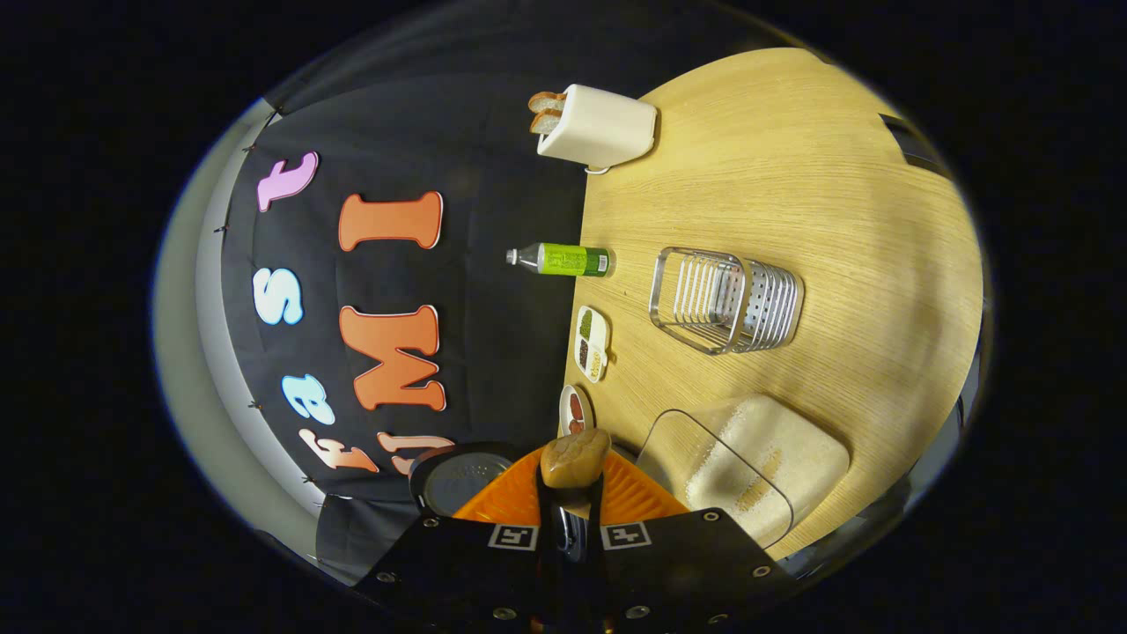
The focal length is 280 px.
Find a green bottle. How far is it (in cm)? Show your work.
Pixel: (563, 260)
Edges: (506, 254), (611, 265)
Size in pixels = √((611 - 506)² + (265 - 254)²) = 106 px
True size ≈ 20.5 cm
Depth = focal length · true size / size in pixels = 280 · 20.5 / 106 = 54.2 cm
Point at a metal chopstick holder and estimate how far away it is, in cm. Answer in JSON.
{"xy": [726, 298], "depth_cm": 24.8}
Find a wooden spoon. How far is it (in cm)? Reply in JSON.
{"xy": [574, 459], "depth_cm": 9.9}
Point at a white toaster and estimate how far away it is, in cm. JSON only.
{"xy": [599, 129], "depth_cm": 32.4}
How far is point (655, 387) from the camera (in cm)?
42.1
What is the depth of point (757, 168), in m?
0.204
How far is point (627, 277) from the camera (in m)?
0.515
